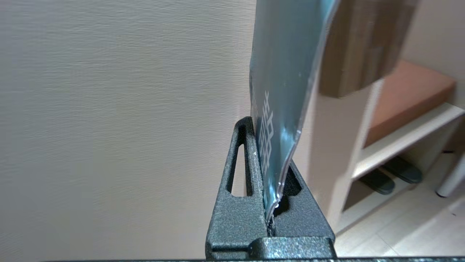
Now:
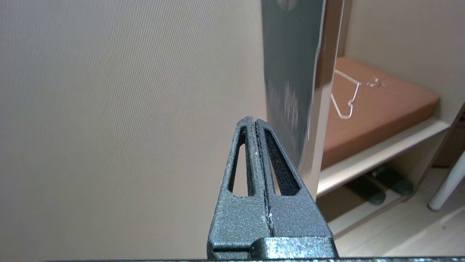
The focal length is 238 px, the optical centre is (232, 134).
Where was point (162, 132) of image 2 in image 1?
[191, 146]
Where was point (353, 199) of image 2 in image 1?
[363, 189]
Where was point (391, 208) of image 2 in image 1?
[398, 196]
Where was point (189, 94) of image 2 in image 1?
[227, 94]
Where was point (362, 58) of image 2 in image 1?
hidden
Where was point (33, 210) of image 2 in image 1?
out of view
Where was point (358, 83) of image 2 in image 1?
hidden
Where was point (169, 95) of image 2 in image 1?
[203, 97]
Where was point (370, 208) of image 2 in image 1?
[380, 197]
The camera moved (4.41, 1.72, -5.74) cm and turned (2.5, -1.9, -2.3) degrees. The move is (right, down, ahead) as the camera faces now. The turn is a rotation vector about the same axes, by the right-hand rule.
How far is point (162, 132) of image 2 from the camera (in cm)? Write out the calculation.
Same point in image 1: (191, 146)
Lens distortion: small
Without the rotation = (191, 146) rotated by (-2.5, 1.9, 2.3) degrees = (198, 155)
Parallax in x = 198 - 162 = 36 px
Pixels from centre = 198 - 232 = -34 px
Depth = (focal length * move right - pixels from centre * move ahead) / parallax = (238 * 4.41 - (-34) * (-5.74)) / 36 = (1049.58 - 195.16) / 36 = 854.42 / 36 = 23.7 cm
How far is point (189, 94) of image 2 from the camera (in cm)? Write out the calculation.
Same point in image 1: (227, 94)
Lens distortion: small
Without the rotation = (227, 94) rotated by (-2.5, 1.9, 2.3) degrees = (236, 105)
Parallax in x = 236 - 189 = 47 px
Pixels from centre = 236 - 232 = 4 px
Depth = (focal length * move right - pixels from centre * move ahead) / parallax = (238 * 4.41 - 4 * (-5.74)) / 47 = (1049.58 - (-22.96)) / 47 = 1072.54 / 47 = 22.8 cm
